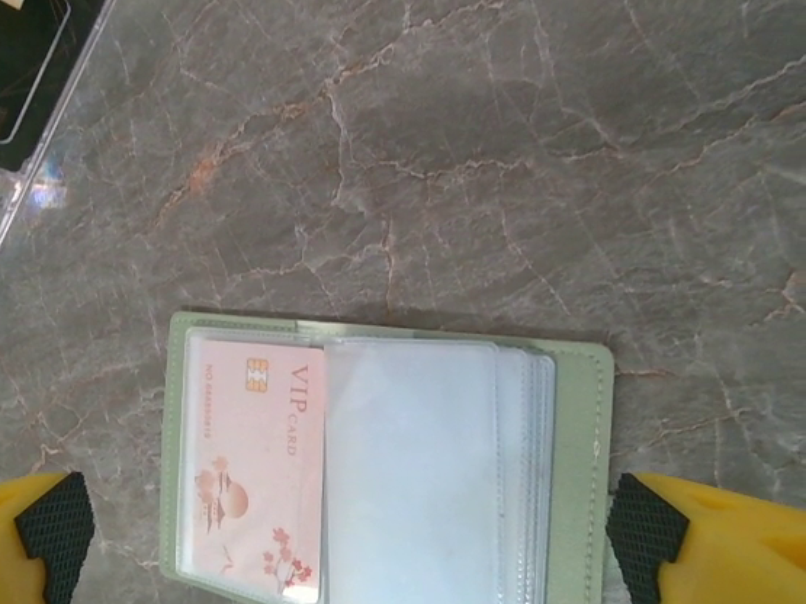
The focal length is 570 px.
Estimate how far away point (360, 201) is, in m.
0.19
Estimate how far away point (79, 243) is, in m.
0.26
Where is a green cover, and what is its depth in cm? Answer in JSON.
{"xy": [584, 363], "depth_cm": 15.9}
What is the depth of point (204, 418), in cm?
21.2
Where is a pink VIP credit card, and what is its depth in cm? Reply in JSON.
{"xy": [256, 392], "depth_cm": 20.2}
